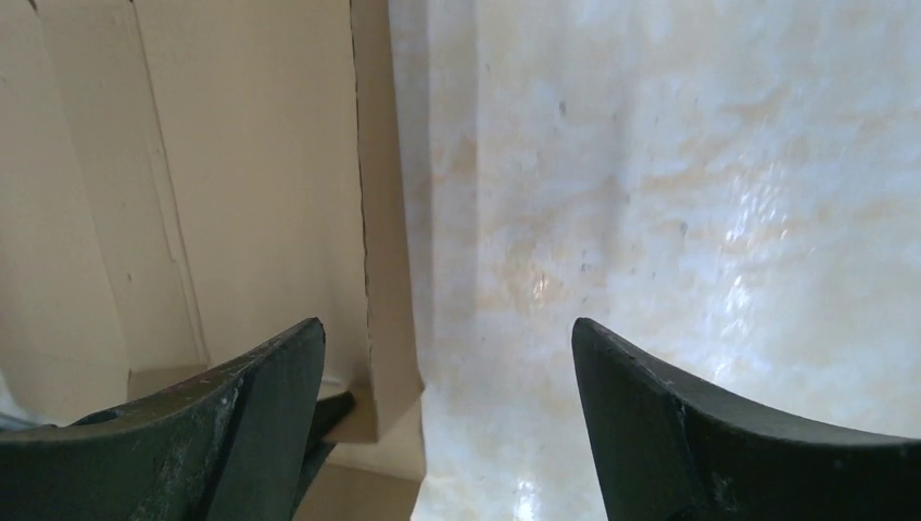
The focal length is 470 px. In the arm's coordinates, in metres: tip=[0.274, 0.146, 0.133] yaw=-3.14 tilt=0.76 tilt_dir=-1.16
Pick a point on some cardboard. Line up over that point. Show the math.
Cardboard: at (202, 190)
Going straight down, the gripper lands at: (528, 263)
Offset right in the image ≈ -0.231 m
Offset up in the image ≈ 0.036 m
Image right, in the arm's axes = (cos(yaw), sin(yaw)) = (cos(-3.14), sin(-3.14)) = (-1.000, -0.002)
Image up, in the arm's axes = (-sin(yaw), cos(yaw)) = (0.002, -1.000)
Move = offset right * image right + offset up * image up = -0.231 * (-1.000, -0.002) + 0.036 * (0.002, -1.000) = (0.231, -0.036) m
Goal = tip + move = (0.274, 0.146) + (0.231, -0.036) = (0.505, 0.110) m
Distance to move = sqrt(0.231^2 + (-0.036)^2) = 0.234 m
Lined up to begin with (within 0.02 m)? 0.234 >= 0.02, so no
